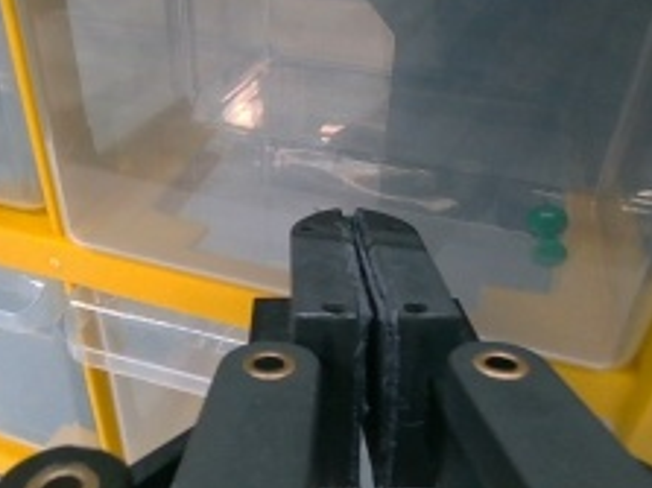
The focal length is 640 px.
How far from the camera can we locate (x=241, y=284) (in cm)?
11.8

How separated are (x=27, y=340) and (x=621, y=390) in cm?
14.6

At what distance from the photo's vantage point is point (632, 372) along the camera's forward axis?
0.342 feet

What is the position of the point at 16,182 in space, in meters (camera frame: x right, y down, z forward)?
(-0.071, -0.014, 0.141)

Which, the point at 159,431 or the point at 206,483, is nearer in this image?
the point at 206,483

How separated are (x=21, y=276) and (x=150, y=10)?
75 millimetres

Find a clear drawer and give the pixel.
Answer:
(407, 124)

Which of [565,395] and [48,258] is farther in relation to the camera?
[48,258]

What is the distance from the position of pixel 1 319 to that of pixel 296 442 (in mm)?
118

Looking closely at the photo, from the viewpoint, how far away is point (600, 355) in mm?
98

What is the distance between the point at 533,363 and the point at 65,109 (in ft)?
0.327

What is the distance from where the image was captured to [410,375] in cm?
8.1

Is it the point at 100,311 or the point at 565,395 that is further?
the point at 100,311

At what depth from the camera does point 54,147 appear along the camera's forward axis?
12.9cm

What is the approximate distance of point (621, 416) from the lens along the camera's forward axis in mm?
98

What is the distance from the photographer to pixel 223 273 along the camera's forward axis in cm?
12.4

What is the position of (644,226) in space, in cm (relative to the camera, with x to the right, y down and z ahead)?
(5.5, -0.3, 11.2)

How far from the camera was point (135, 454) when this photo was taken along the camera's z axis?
0.597ft
